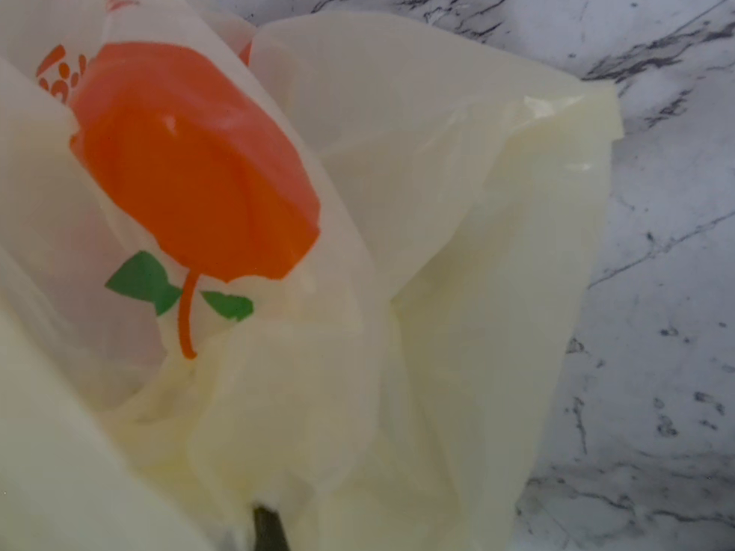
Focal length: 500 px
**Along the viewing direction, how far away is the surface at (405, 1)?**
The surface at (405, 1) sits about 189 millimetres away.

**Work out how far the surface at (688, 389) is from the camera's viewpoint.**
Somewhere near 153 millimetres.

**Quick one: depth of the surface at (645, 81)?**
Looks like 165 millimetres.

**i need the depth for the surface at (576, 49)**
The depth is 171 millimetres.

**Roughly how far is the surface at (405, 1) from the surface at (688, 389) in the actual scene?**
Looks like 142 millimetres.

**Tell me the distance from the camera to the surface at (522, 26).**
It's about 176 millimetres away.

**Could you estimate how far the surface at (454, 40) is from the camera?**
Approximately 172 millimetres.

